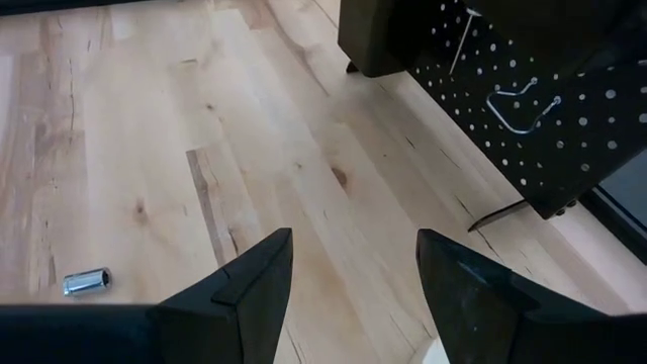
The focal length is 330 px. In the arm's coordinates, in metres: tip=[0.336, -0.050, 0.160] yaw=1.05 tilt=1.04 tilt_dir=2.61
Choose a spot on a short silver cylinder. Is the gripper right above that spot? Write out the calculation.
Short silver cylinder: at (93, 281)
Spot straight below the gripper: (331, 350)
Offset right in the image ≈ -0.176 m
Offset up in the image ≈ 0.038 m
Image right, in the arm's axes = (cos(yaw), sin(yaw)) = (cos(1.05), sin(1.05)) = (0.498, 0.867)
Image up, in the arm's axes = (-sin(yaw), cos(yaw)) = (-0.867, 0.498)
Move = offset right · image right + offset up · image up = -0.176 · (0.498, 0.867) + 0.038 · (-0.867, 0.498) = (-0.121, -0.134) m
Target = tip + move = (0.336, -0.050) + (-0.121, -0.134) = (0.215, -0.184) m
Distance to move = √((-0.121)² + (-0.134)²) = 0.181 m
Lined up (within 0.02 m)? 0.181 ≥ 0.02, so no
